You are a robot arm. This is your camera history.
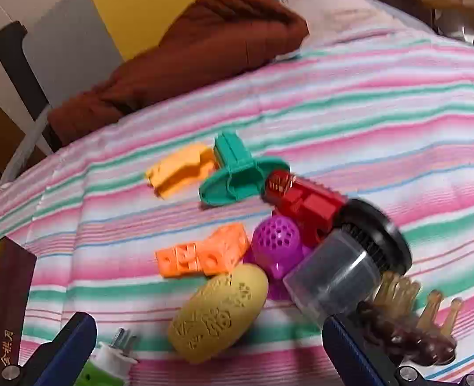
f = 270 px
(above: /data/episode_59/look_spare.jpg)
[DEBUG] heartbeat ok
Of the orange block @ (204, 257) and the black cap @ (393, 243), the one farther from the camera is the orange block.
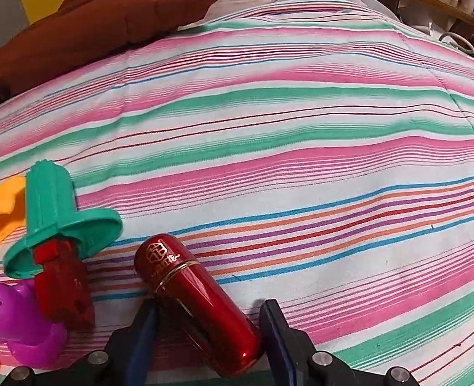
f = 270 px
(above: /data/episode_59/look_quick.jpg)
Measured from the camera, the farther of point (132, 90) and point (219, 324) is point (132, 90).
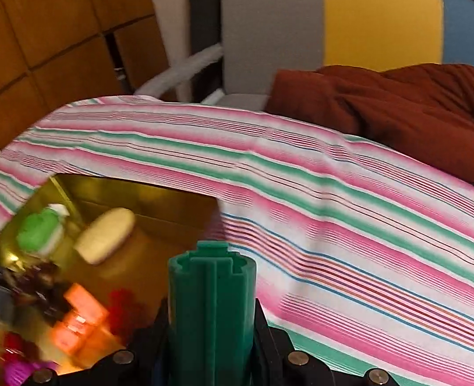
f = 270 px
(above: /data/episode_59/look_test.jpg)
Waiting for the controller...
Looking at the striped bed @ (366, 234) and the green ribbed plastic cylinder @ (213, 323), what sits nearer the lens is the green ribbed plastic cylinder.
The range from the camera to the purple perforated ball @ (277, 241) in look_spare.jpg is 159 millimeters.
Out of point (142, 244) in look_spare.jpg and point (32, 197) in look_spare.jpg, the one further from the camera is point (32, 197) in look_spare.jpg.
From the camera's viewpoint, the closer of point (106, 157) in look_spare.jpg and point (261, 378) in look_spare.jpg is point (261, 378) in look_spare.jpg.
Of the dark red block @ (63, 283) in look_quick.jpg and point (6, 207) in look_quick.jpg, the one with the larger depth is point (6, 207) in look_quick.jpg.
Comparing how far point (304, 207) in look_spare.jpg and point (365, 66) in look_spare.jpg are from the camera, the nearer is point (304, 207) in look_spare.jpg.
